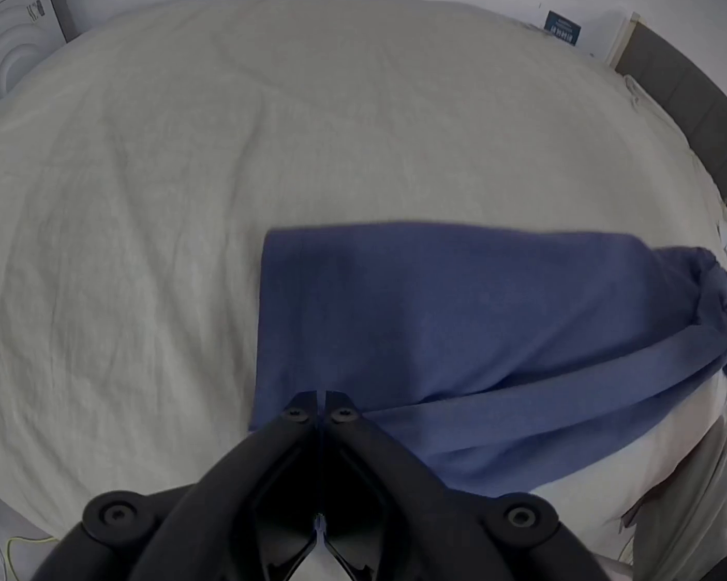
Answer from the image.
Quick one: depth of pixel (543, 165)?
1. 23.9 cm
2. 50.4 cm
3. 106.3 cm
1.
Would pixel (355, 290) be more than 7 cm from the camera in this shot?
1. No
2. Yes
2.
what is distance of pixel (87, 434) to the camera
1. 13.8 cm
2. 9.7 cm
2.
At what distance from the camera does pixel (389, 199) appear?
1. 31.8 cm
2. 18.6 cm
2.
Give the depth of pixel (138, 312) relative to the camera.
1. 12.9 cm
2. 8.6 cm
1.
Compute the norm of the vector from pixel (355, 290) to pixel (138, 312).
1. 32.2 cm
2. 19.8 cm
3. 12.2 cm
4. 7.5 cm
3.
